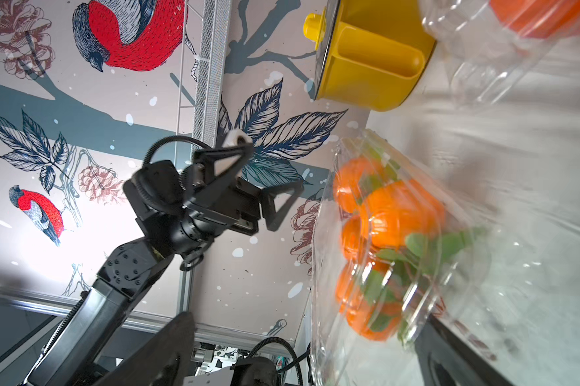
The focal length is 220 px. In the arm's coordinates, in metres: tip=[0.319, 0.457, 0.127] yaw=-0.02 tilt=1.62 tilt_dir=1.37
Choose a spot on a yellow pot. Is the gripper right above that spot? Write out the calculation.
Yellow pot: pixel (372, 43)
Going straight down, the gripper lands at: (542, 383)
Offset right in the picture ≈ 0.163 m, ignoring height (the point only appears left of the landing spot because of the viewpoint)
Offset up in the picture ≈ 0.172 m
Picture right, in the arm's axes = (cos(yaw), sin(yaw)) = (cos(-0.02), sin(-0.02)) = (1.000, -0.020)
Picture up, in the arm's axes = (-sin(yaw), cos(yaw)) = (0.020, 1.000)
Move = offset right × picture right + offset up × picture up = 0.163 × (1.000, -0.020) + 0.172 × (0.020, 1.000) = (0.166, 0.169) m
Goal = tip + move = (0.319, 0.457) + (0.166, 0.169) = (0.485, 0.626) m
Distance to move = √(0.166² + 0.169²) = 0.237 m
Lined up (within 0.02 m)? 0.237 ≥ 0.02, so no
